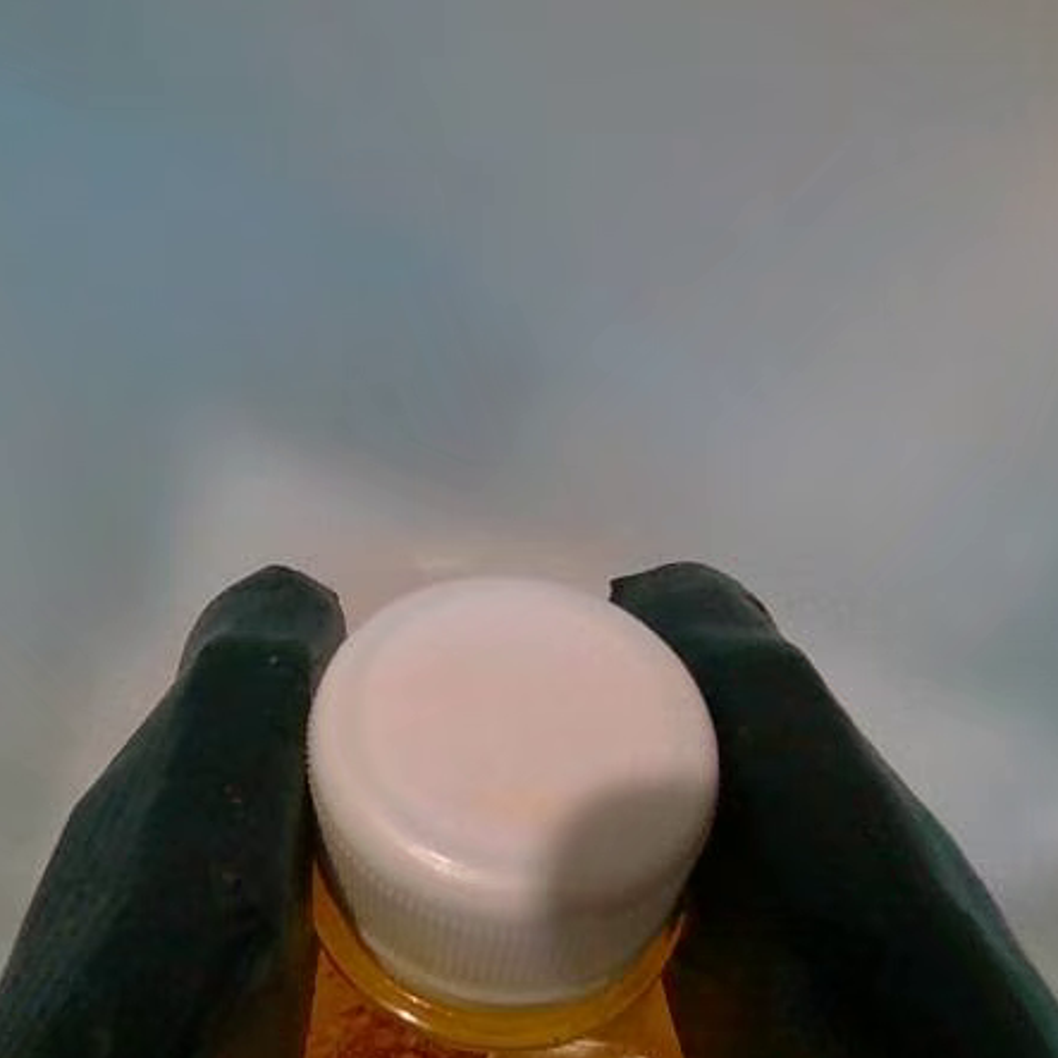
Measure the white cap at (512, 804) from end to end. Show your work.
Physical size ≈ 3.0 cm
Endpoints: (512, 579), (512, 1004)
Size in the image = 1004 - 579 = 425 px
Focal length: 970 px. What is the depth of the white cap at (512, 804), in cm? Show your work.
Distance from the camera = focal length * physical size / size in the image = 970 * 3.0 / 425 = 6.8 cm
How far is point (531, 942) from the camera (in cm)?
6.0
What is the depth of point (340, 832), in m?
0.062
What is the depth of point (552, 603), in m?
0.072
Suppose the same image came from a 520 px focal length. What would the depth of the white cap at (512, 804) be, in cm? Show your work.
Distance from the camera = focal length * physical size / size in the image = 520 * 3.0 / 425 = 3.7 cm
